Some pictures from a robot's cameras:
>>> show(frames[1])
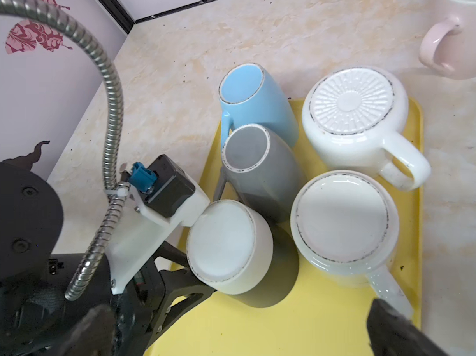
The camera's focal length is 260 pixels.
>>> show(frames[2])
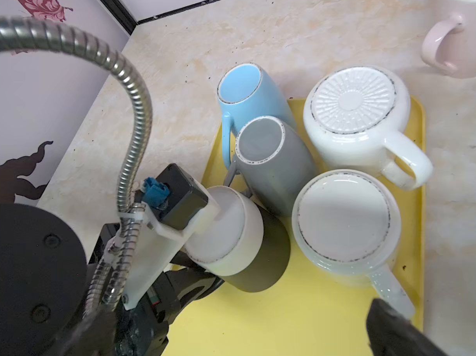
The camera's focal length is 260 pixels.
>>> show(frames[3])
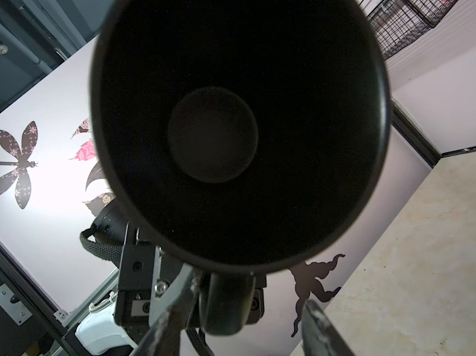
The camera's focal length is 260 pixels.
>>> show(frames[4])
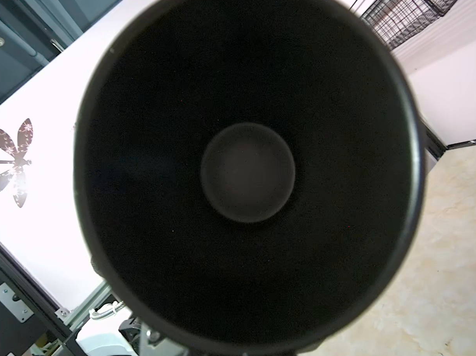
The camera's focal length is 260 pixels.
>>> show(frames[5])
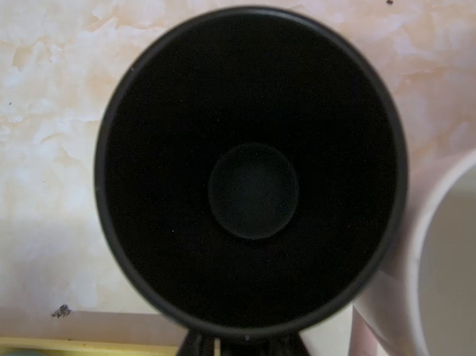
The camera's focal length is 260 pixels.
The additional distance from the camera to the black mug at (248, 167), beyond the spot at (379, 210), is 87 millimetres.
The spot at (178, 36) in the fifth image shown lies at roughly 81 millimetres from the camera.
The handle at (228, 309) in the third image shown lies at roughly 92 millimetres from the camera.
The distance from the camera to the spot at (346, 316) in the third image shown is 597 millimetres.
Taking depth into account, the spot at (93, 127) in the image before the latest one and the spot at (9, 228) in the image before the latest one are 797 millimetres apart.
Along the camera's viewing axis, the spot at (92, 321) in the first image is 85 millimetres out.
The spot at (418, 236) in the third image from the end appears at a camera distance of 602 millimetres.
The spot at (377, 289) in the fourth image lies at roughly 68 millimetres from the camera.
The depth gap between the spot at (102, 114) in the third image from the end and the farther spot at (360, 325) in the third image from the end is 482 millimetres.
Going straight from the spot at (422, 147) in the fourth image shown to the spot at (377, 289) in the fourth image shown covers 36 millimetres.
